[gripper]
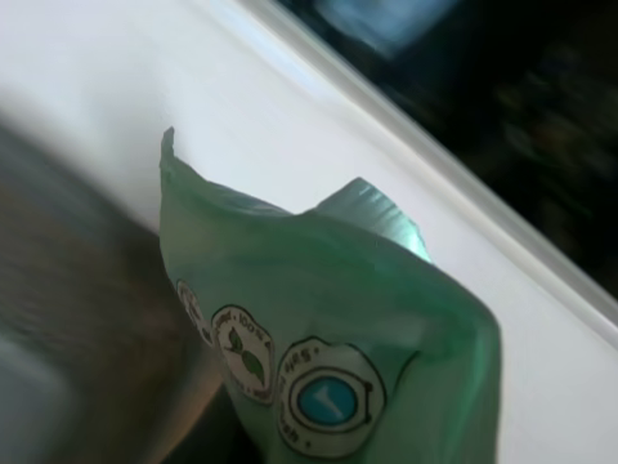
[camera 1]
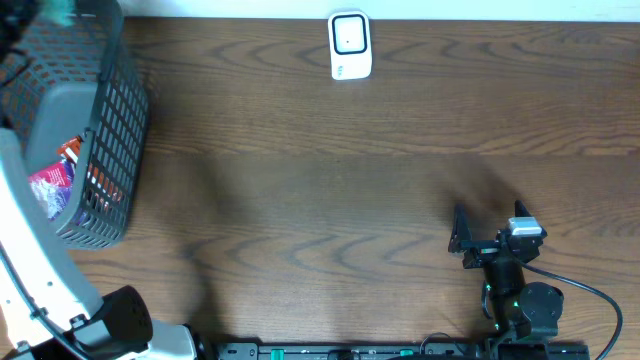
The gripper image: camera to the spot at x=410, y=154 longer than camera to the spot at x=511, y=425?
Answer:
no
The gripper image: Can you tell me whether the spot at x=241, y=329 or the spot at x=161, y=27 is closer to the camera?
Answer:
the spot at x=241, y=329
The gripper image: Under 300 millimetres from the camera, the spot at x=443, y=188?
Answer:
no
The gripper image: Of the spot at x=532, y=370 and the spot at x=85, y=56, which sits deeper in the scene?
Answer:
the spot at x=532, y=370
